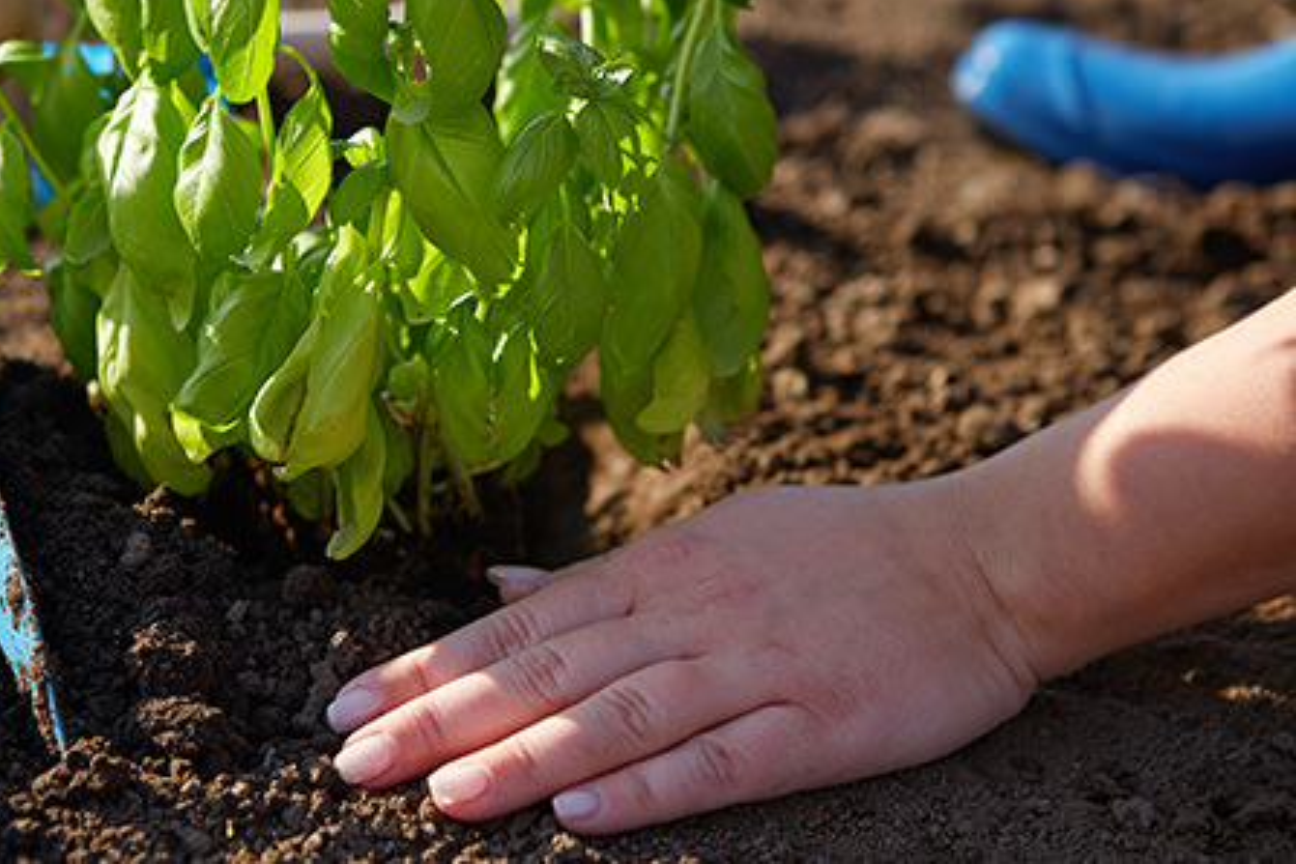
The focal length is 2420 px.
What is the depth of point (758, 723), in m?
0.63
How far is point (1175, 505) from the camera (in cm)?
61.9
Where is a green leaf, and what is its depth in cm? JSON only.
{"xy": [340, 360], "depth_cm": 60.7}
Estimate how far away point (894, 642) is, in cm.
64.2
